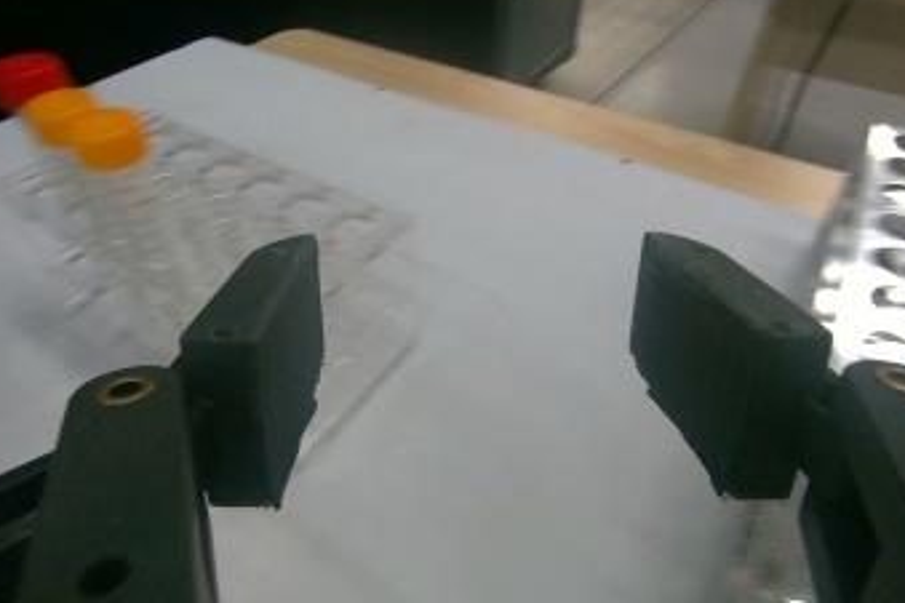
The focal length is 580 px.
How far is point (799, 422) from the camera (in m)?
0.075
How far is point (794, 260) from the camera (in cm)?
30.8
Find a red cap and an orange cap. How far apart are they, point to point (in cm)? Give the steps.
Red cap: at (28, 76), depth ≈ 18.7 cm
Orange cap: at (105, 134), depth ≈ 16.8 cm
Difference in the image plane ≈ 4.4 cm
Depth difference = 18.7 - 16.8 = 1.9 cm
Distance = sqrt(difference in the image plane^2 + depth difference^2) = sqrt(4.4^2 + 1.9^2) = 4.8 cm
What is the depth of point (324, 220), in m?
0.220
